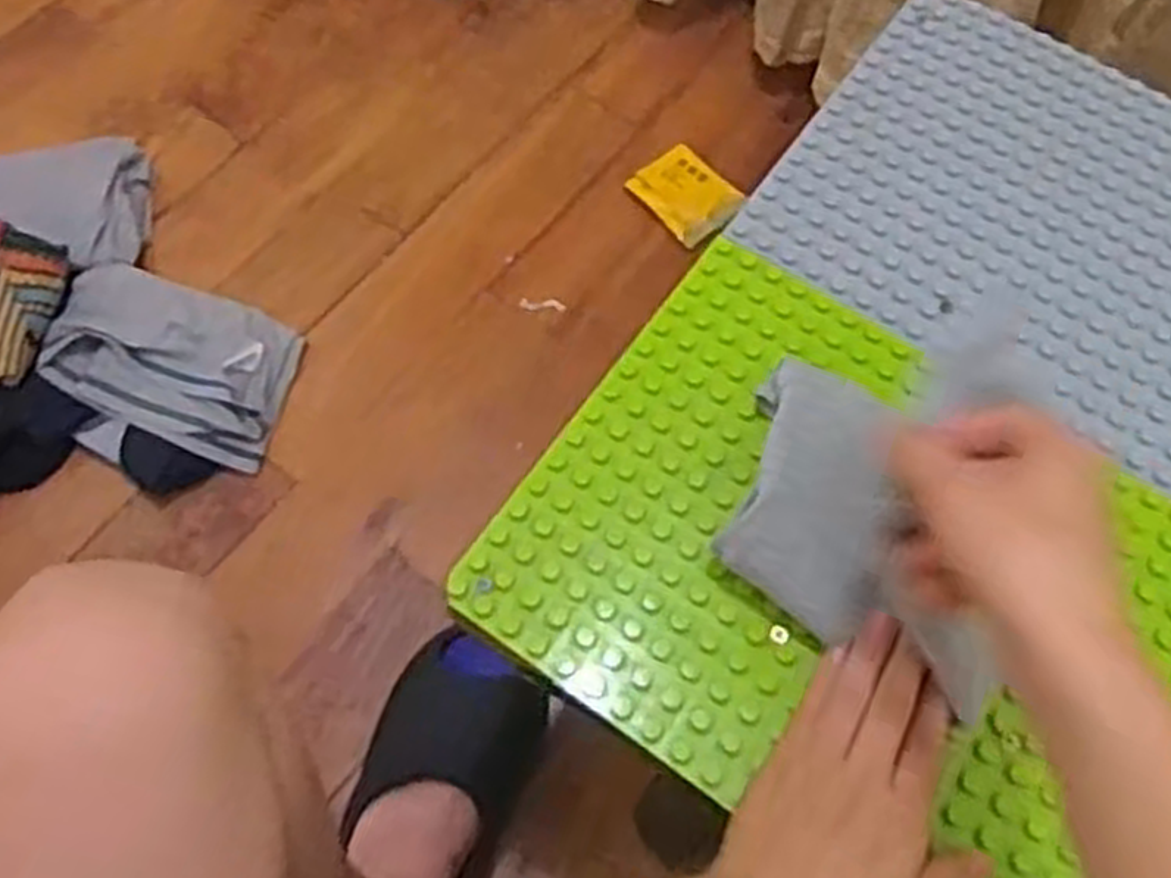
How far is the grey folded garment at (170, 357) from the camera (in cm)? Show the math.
Endpoints: (43, 338), (280, 417)
Actual span ~ 19.8 cm
Span in pixels = sqrt((280 - 43)**2 + (417 - 338)**2) = 250 px
Focal length ~ 1170 px
Distance from the camera = focal length * actual span / span in pixels = 1170 * 19.8 / 250 = 92.7 cm
